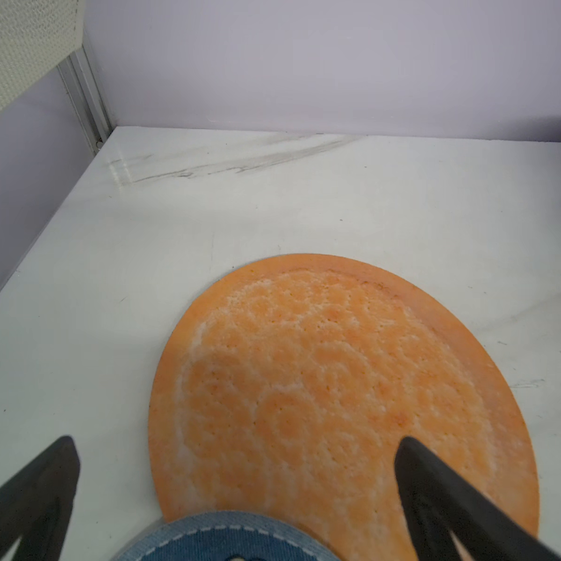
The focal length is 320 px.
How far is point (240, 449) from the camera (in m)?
0.174
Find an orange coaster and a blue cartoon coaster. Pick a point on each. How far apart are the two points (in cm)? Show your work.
Orange coaster: pixel (318, 361), depth ≈ 20.2 cm
Blue cartoon coaster: pixel (227, 534), depth ≈ 15.0 cm
Gap across the image ≈ 8.5 cm
Depth gap = 20.2 - 15.0 = 5.2 cm
Straight-line distance = √(gap across the image² + depth gap²) = √(8.5² + 5.2²) = 10.0 cm
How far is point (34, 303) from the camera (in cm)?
24.6
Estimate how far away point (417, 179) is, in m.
0.317
